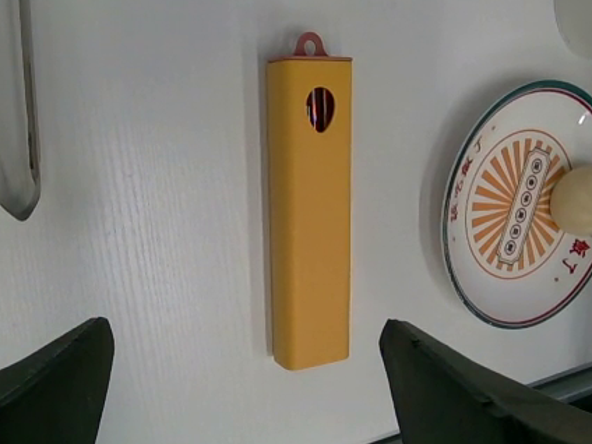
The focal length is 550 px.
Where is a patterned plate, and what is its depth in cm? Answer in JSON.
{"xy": [517, 268], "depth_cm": 46.4}
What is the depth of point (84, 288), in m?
0.320
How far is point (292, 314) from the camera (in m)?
0.357
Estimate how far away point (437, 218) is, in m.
0.422
